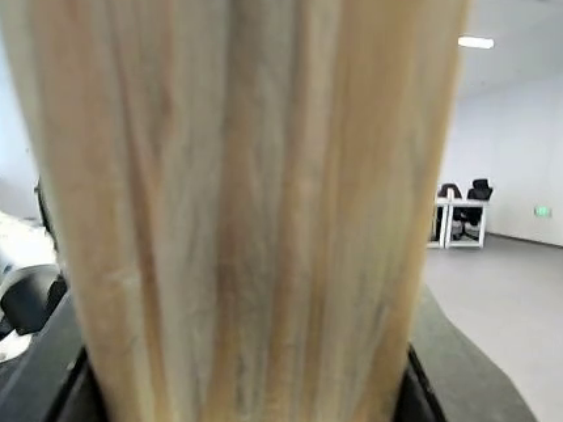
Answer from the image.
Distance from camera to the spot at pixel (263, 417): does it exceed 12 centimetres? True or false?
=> False.
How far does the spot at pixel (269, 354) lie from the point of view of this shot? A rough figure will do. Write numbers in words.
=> Six centimetres.
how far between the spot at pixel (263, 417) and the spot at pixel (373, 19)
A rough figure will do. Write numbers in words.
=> Six centimetres.
